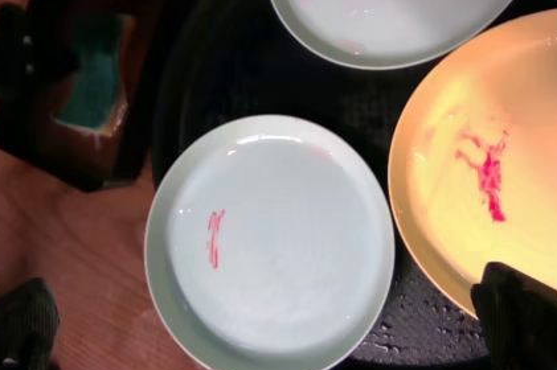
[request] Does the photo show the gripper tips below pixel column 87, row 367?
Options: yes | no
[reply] no
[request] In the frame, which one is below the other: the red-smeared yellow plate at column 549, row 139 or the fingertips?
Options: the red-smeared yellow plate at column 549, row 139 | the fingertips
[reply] the fingertips
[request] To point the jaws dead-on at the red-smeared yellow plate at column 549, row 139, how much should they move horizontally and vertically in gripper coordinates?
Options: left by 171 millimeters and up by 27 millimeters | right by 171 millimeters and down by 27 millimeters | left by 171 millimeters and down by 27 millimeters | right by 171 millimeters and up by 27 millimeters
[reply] right by 171 millimeters and down by 27 millimeters
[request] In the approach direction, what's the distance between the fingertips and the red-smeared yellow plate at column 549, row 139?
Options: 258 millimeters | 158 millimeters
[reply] 158 millimeters
